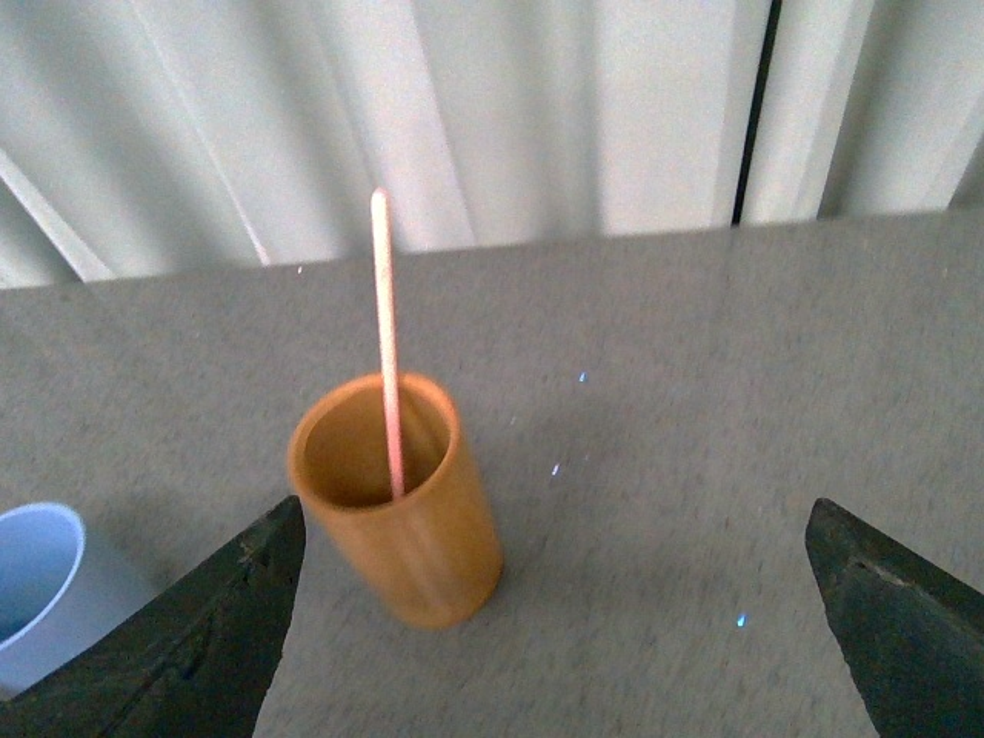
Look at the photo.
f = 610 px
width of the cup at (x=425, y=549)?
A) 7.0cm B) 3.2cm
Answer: A) 7.0cm
